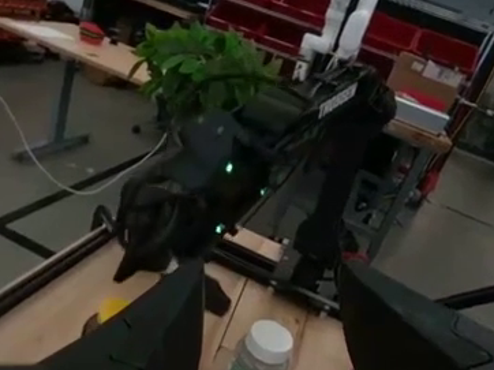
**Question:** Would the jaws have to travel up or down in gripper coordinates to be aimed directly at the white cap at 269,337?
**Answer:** Down.

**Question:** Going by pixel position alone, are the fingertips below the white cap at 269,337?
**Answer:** No.

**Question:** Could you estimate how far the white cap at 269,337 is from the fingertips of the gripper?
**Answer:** 38.8 cm.

